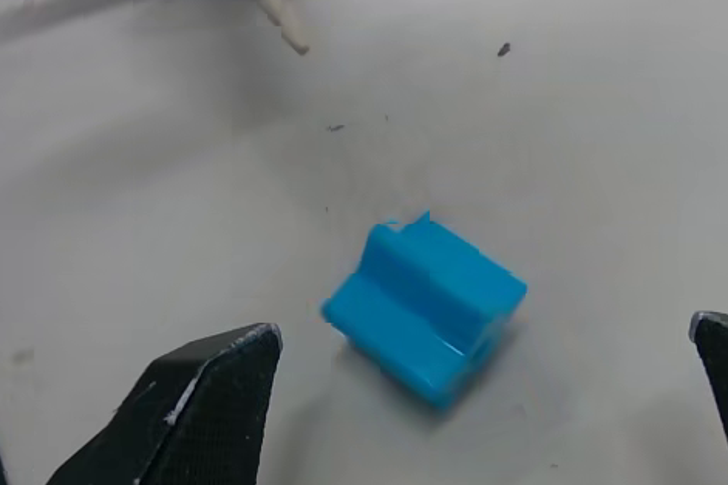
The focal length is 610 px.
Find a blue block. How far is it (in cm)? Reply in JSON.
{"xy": [427, 306], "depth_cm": 12.0}
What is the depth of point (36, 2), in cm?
21.4
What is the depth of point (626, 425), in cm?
13.0
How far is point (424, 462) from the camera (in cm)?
12.7
